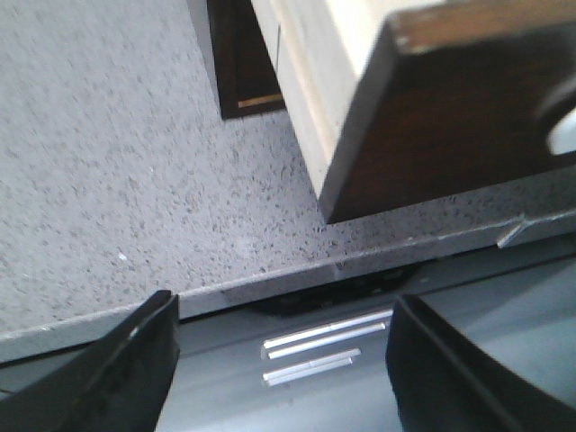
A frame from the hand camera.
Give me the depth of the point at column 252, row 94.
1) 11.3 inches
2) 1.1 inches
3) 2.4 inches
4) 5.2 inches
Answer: 1
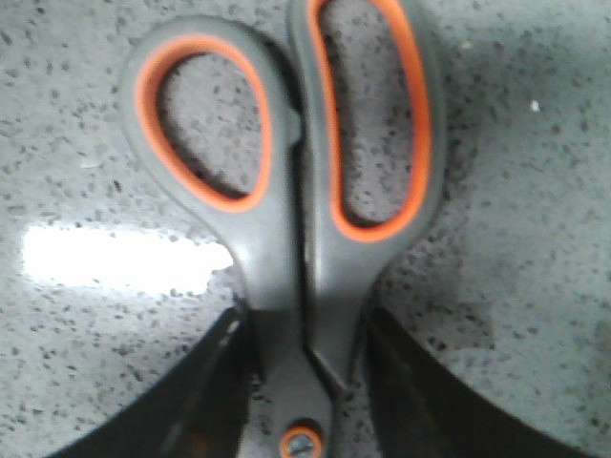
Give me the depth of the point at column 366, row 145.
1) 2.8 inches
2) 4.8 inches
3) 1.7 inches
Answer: 2
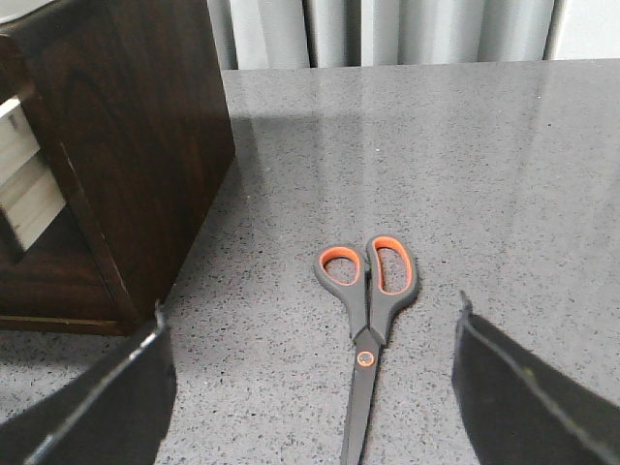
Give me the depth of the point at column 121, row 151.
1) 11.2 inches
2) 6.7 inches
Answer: 1
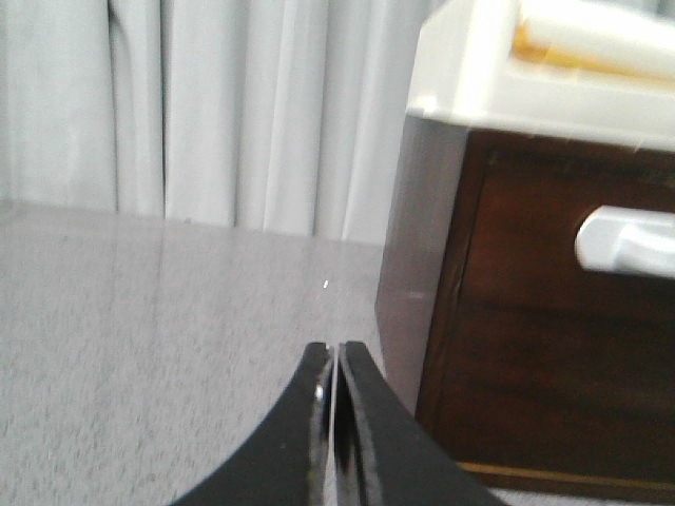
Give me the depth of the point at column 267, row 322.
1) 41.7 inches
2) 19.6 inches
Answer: 2
